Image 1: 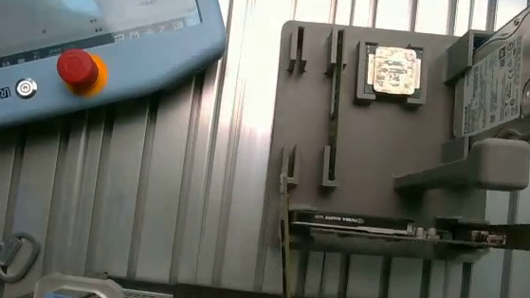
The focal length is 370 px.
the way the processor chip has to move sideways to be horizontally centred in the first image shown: left.
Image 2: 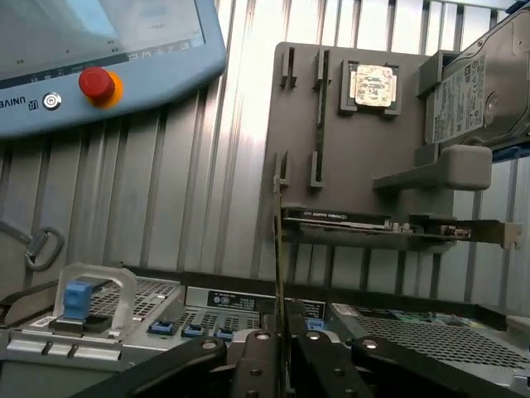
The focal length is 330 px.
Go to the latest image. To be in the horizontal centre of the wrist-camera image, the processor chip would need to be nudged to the left.
